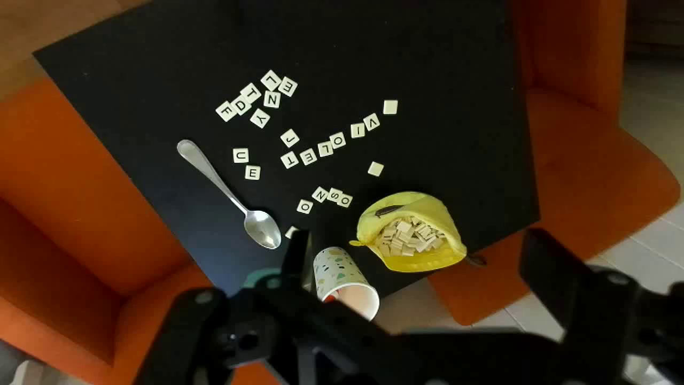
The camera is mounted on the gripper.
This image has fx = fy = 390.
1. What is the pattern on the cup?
The cup is pale with scattered, multicoloured speckles.
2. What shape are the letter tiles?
The letter tiles are roughly square.
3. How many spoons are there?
There is one spoon.
4. Range to the yellow pouch located at x=427, y=262? Answer in a sentence.
The depth is 63.0 cm.
